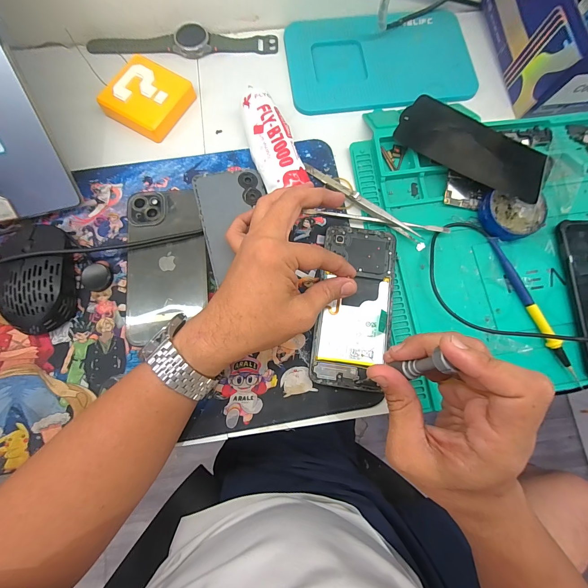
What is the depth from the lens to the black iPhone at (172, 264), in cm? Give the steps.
Edge pixels: (142, 193), (142, 347)
True span parallel to the image plane ≈ 15.5 cm
Span in pixels = 347 - 193 = 154 px
Focal length ≈ 300 px
Depth = focal length * true span / span in pixels = 300 * 15.5 / 154 = 30.2 cm
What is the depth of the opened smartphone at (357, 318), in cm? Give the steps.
Edge pixels: (364, 228), (344, 388)
True span parallel to the image plane ≈ 15.9 cm
Span in pixels = sqrt((364 - 344)^2 + (388 - 228)^2) = 161 px
Depth = focal length * true span / span in pixels = 300 * 15.9 / 161 = 29.6 cm
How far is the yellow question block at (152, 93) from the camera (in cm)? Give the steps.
Edge pixels: (112, 79), (181, 117)
True span parallel to the image plane ≈ 9.1 cm
Span in pixels = sqrt((181 - 112)^2 + (117 - 79)^2) = 79 px
Depth = focal length * true span / span in pixels = 300 * 9.1 / 79 = 34.6 cm
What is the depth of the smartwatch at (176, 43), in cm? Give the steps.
Edge pixels: (87, 42), (278, 50)
True span parallel to the image plane ≈ 24.2 cm
Span in pixels = sqrt((278 - 87)^2 + (50 - 42)^2) = 191 px
Depth = focal length * true span / span in pixels = 300 * 24.2 / 191 = 38.0 cm
